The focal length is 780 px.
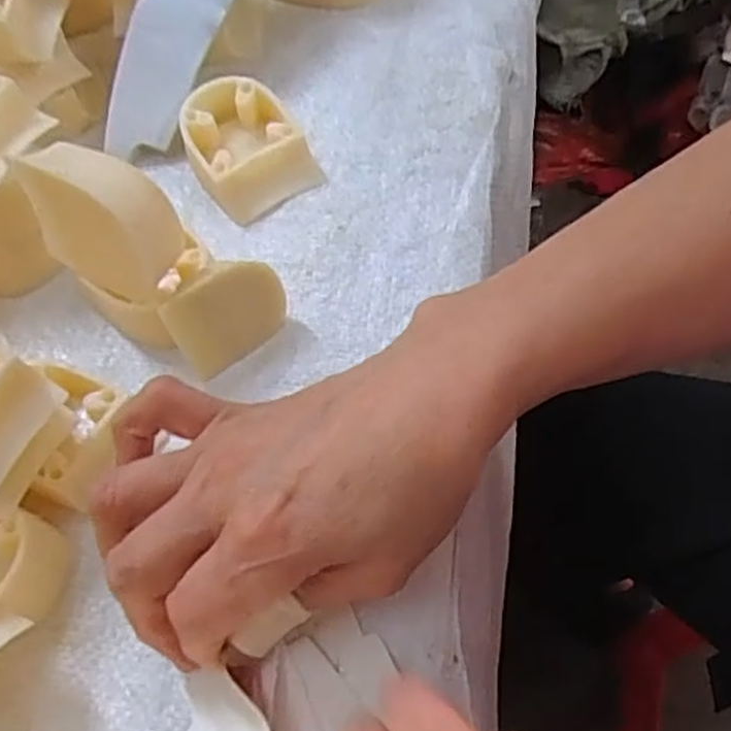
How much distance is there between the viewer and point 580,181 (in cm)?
127.4

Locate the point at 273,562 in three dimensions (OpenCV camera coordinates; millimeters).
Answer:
(-24, 54, 207)

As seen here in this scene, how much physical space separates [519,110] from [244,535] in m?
0.281

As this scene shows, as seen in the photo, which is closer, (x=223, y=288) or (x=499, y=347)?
(x=499, y=347)

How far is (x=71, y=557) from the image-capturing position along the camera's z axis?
289 mm

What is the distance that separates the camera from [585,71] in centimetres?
109.4

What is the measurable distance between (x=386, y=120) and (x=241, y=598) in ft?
0.814

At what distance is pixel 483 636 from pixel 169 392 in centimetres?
15.0

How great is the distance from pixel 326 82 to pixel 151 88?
0.079 m

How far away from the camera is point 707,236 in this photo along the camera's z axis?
0.241 m

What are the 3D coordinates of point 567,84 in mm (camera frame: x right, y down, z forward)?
(277, -368, 1097)

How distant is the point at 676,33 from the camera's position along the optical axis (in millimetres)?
1242

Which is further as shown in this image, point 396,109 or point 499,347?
point 396,109

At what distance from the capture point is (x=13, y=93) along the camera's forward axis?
1.117ft

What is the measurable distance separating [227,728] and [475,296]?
0.516 ft

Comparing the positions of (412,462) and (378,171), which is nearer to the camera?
(412,462)

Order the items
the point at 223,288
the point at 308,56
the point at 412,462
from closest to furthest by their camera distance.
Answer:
1. the point at 412,462
2. the point at 223,288
3. the point at 308,56

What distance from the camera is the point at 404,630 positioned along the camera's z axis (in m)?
0.254

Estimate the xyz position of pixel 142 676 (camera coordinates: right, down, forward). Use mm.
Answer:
(-76, 108, 262)

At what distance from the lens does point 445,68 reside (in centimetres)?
39.6

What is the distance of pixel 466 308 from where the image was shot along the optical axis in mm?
245

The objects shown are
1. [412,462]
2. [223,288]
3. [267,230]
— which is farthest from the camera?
[267,230]

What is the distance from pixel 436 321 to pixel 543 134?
3.547ft
